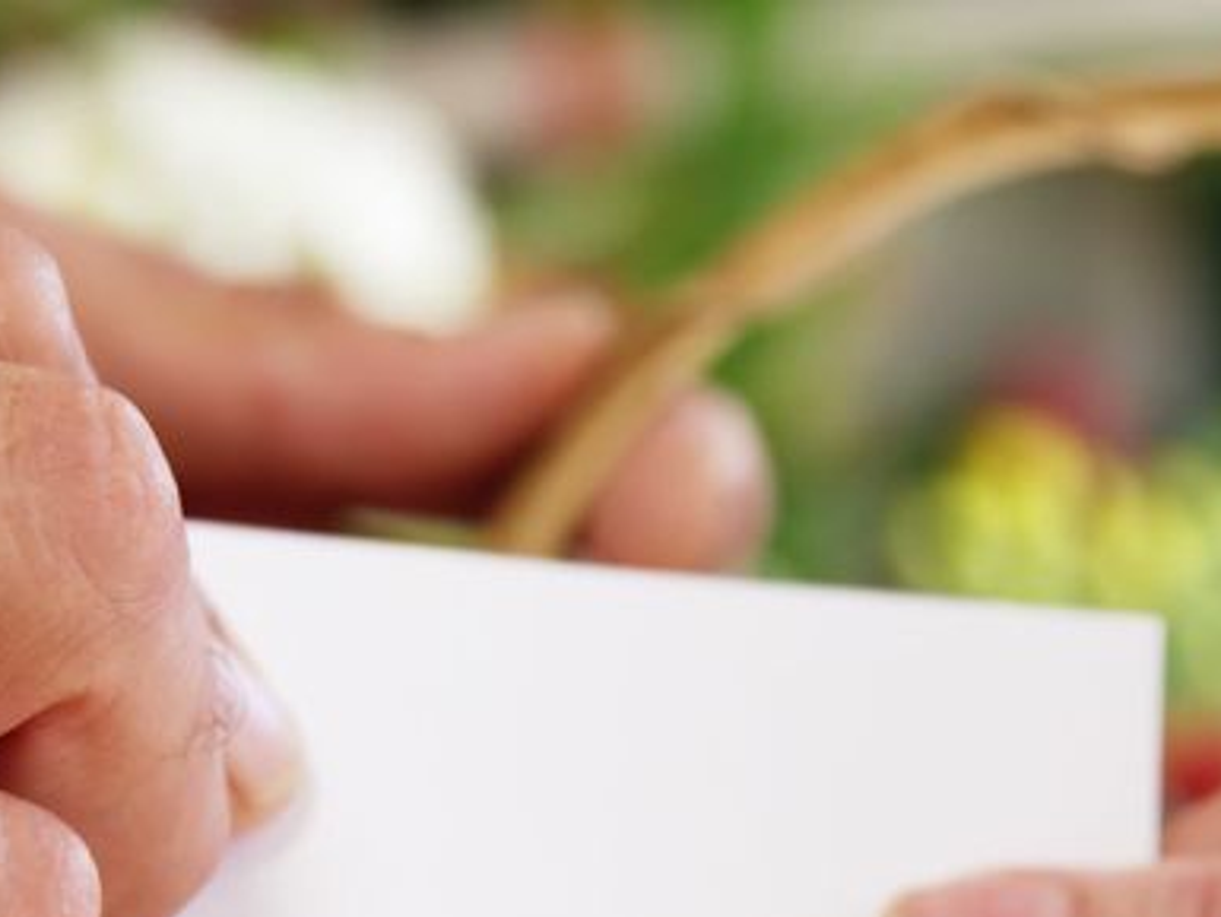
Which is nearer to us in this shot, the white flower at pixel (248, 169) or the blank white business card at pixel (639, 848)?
the blank white business card
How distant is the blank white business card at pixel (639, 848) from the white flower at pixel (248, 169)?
about 335 mm
